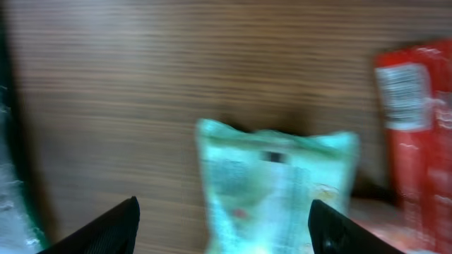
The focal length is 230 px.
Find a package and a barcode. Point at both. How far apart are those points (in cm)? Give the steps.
Package: pixel (413, 70), depth ≈ 11.2 cm
Barcode: pixel (402, 78), depth ≈ 11.4 cm
Offset in the image plane ≈ 0.5 cm
Depth offset = 11.4 − 11.2 = 0.2 cm
Straight-line distance = √(offset in the image plane² + depth offset²) = √(0.5² + 0.2²) = 0.5 cm
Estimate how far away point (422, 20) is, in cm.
10.9
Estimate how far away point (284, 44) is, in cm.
12.3
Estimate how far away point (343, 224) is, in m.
0.070
